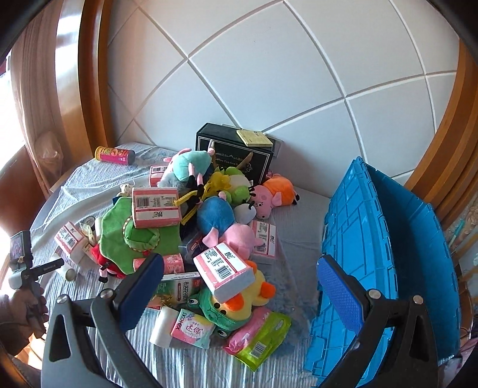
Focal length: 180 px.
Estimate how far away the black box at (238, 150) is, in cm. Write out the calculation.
Actual span ≈ 28.4 cm
Opposite edges: (197, 131), (269, 164)
Span in the image = √((269 - 197)² + (164 - 131)²) = 79 px
Depth = focal length × actual span / span in the image = 180 × 28.4 / 79 = 64.7 cm
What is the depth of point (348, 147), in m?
0.623
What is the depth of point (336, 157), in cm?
66.9
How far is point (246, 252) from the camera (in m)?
0.425
